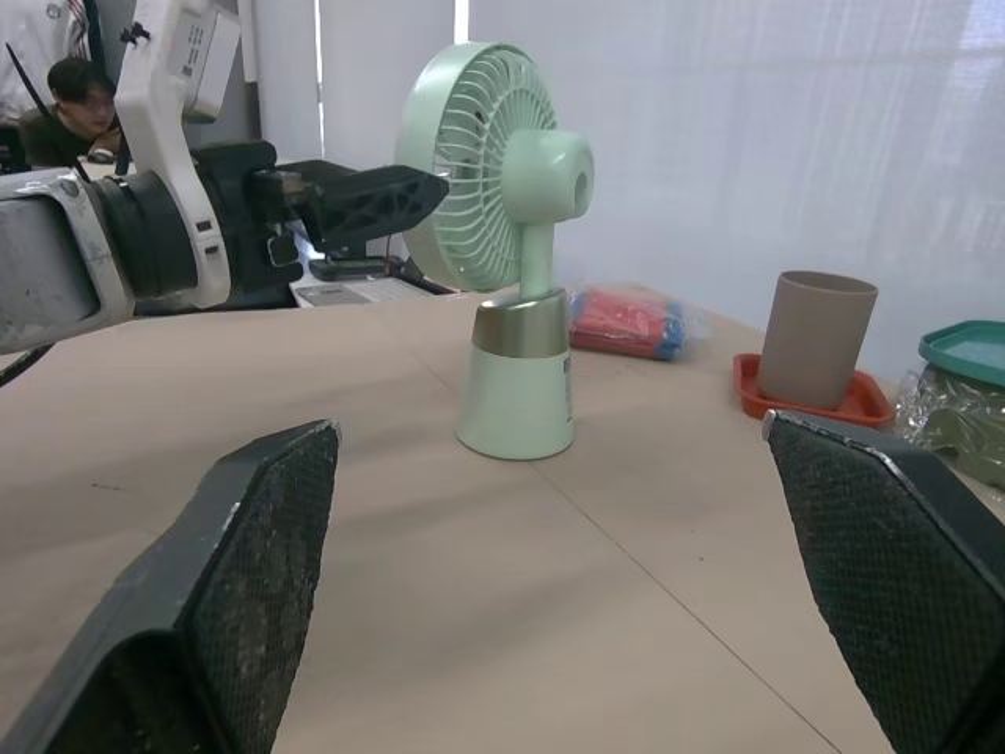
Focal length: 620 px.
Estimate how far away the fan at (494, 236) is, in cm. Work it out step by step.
Real span ≈ 23.8 cm
Edge pixels: (494, 44), (494, 456)
Apparent span = 456 − 44 = 412 px
Depth = focal length × real span ÷ apparent span = 620 × 23.8 ÷ 412 = 35.8 cm
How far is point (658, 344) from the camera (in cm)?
57.6
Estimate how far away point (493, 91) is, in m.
0.323
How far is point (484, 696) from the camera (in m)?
0.230
